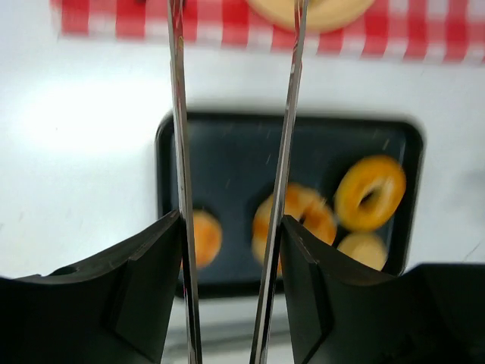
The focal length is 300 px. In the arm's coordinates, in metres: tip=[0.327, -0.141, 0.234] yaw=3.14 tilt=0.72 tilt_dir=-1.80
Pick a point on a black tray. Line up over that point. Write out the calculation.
Black tray: pixel (235, 147)
Spot straight below the gripper: (203, 165)
Offset right in the image ≈ 0.039 m
Offset up in the image ≈ 0.021 m
Image right, in the arm's axes = (cos(yaw), sin(yaw)) = (cos(3.14), sin(3.14)) = (-1.000, 0.002)
Image up, in the arm's axes = (-sin(yaw), cos(yaw)) = (-0.002, -1.000)
Move = offset right × image right + offset up × image up = 0.039 × (-1.000, 0.002) + 0.021 × (-0.002, -1.000) = (-0.039, -0.021) m
Goal = tip + move = (0.327, -0.141) + (-0.039, -0.021) = (0.288, -0.162) m
Length of the move = √((-0.039)² + (-0.021)²) = 0.044 m
Lined up to begin with (within 0.02 m)? 0.044 ≥ 0.02, so no
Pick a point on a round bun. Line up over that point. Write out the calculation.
Round bun: pixel (371, 189)
Spot straight below the gripper: (203, 165)
Offset right in the image ≈ 0.208 m
Offset up in the image ≈ -0.032 m
Image right, in the arm's axes = (cos(yaw), sin(yaw)) = (cos(3.14), sin(3.14)) = (-1.000, 0.002)
Image up, in the arm's axes = (-sin(yaw), cos(yaw)) = (-0.002, -1.000)
Move = offset right × image right + offset up × image up = 0.208 × (-1.000, 0.002) + (-0.032) × (-0.002, -1.000) = (-0.208, 0.032) m
Goal = tip + move = (0.327, -0.141) + (-0.208, 0.032) = (0.119, -0.109) m
Length of the move = √((-0.208)² + 0.032²) = 0.210 m
Lined up to begin with (within 0.02 m)? 0.210 ≥ 0.02, so no
